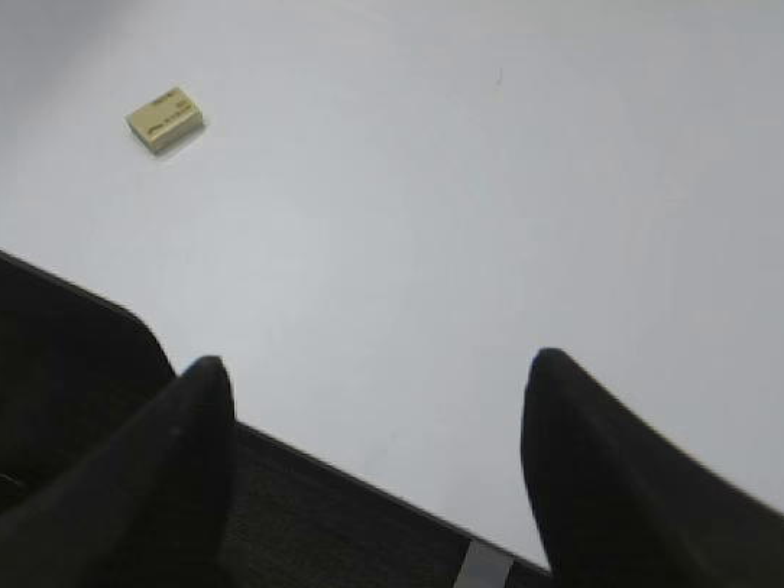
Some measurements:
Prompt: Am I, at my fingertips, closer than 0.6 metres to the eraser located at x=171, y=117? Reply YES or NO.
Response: YES

